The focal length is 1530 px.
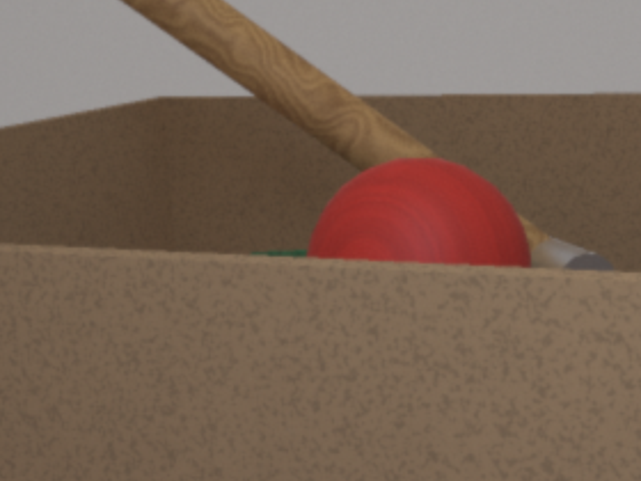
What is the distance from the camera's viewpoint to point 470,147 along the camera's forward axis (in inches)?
32.40

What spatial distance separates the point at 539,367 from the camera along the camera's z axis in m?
0.39

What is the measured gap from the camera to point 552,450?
0.39 m

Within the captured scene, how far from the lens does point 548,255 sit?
641 mm

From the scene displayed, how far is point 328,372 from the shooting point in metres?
0.42

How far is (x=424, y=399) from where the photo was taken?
408mm

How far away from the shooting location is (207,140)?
35.96 inches
